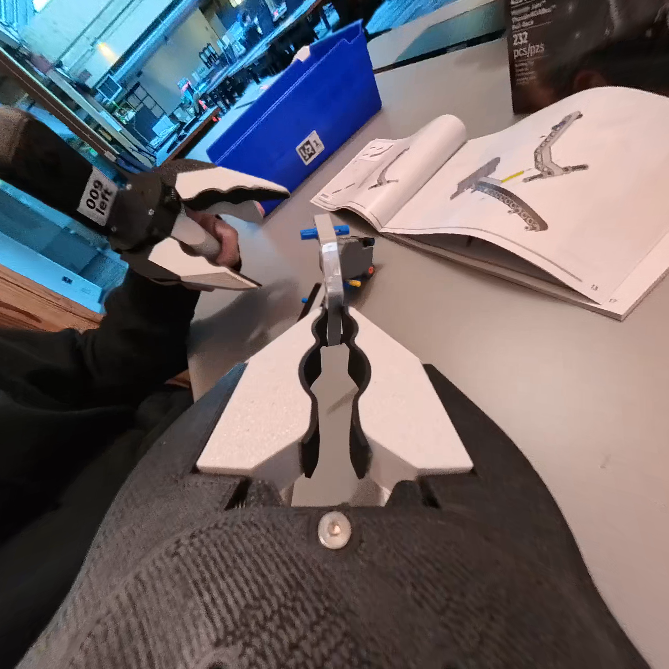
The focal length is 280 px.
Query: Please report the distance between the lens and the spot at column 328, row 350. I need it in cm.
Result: about 24.1 cm
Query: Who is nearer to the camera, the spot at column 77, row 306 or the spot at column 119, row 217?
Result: the spot at column 119, row 217
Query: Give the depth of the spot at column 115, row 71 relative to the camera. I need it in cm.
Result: about 444.2 cm
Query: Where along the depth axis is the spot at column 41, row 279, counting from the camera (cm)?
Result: about 360.4 cm
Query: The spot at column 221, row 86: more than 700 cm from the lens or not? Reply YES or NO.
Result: NO
